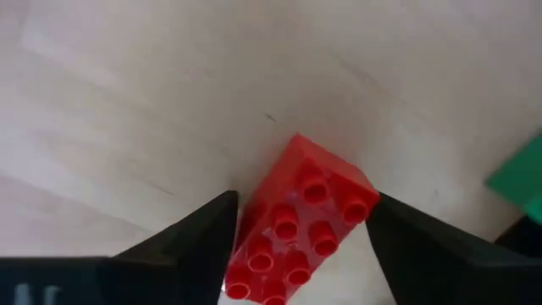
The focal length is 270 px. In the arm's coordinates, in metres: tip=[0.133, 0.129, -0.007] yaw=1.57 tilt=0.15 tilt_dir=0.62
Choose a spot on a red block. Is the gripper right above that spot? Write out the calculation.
Red block: pixel (315, 197)
Spot straight below the gripper: (298, 200)
Offset right in the picture ≈ 0.000 m
Offset up in the picture ≈ 0.021 m
Picture right, in the arm's axes = (cos(yaw), sin(yaw)) = (cos(1.57), sin(1.57)) = (0.001, 1.000)
Picture up, in the arm's axes = (-sin(yaw), cos(yaw)) = (-1.000, 0.001)
Move = offset right × picture right + offset up × picture up = 0.000 × (0.001, 1.000) + 0.021 × (-1.000, 0.001) = (-0.021, 0.000) m
Goal = tip + move = (0.133, 0.129) + (-0.021, 0.000) = (0.112, 0.129) m
Distance to move = √((-0.021)² + 0.000²) = 0.021 m
Lined up (within 0.02 m)? 0.021 ≥ 0.02, so no
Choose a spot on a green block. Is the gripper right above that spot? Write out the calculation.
Green block: pixel (514, 181)
Spot straight below the gripper: (298, 200)
Offset right in the picture ≈ 0.081 m
Offset up in the picture ≈ 0.011 m
Picture right, in the arm's axes = (cos(yaw), sin(yaw)) = (cos(1.57), sin(1.57)) = (0.001, 1.000)
Picture up, in the arm's axes = (-sin(yaw), cos(yaw)) = (-1.000, 0.001)
Move = offset right × picture right + offset up × picture up = 0.081 × (0.001, 1.000) + 0.011 × (-1.000, 0.001) = (-0.011, 0.081) m
Goal = tip + move = (0.133, 0.129) + (-0.011, 0.081) = (0.122, 0.210) m
Distance to move = √((-0.011)² + 0.081²) = 0.082 m
Lined up (within 0.02 m)? 0.082 ≥ 0.02, so no
